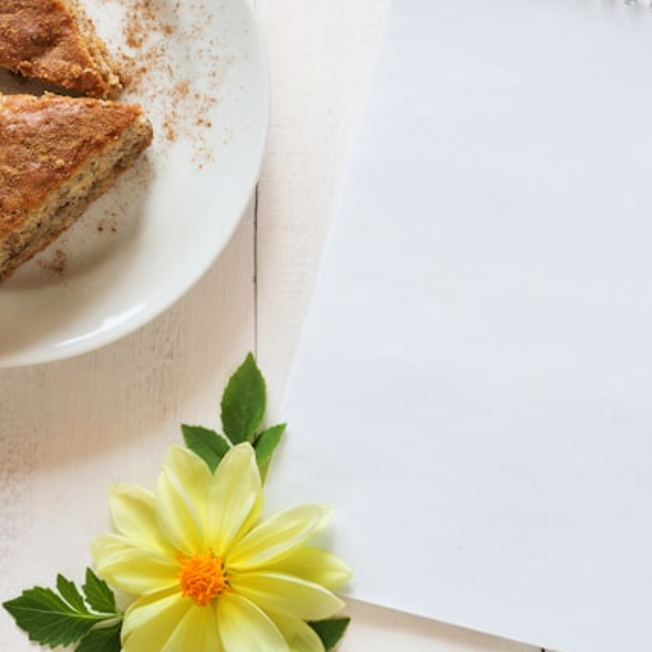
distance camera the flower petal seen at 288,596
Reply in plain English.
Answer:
The flower petal seen at 288,596 sits 60.0 centimetres from the camera.
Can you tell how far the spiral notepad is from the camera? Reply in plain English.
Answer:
The distance from the camera to the spiral notepad comes out to 61.8 centimetres.
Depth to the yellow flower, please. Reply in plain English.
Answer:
The photo places the yellow flower at a depth of 59.3 centimetres.
